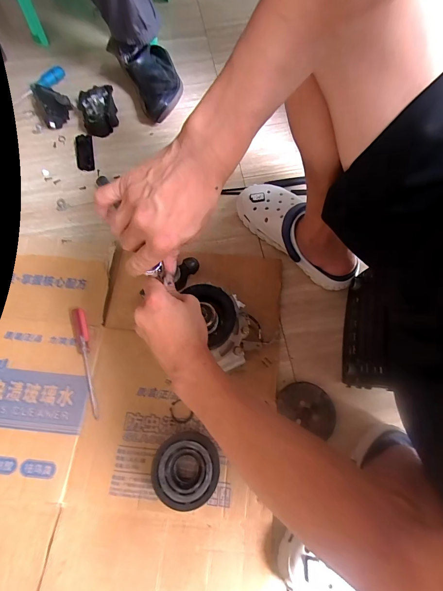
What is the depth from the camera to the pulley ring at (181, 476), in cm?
46.9
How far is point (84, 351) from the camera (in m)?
0.512
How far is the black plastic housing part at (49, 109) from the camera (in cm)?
73.8
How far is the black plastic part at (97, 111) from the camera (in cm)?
73.0
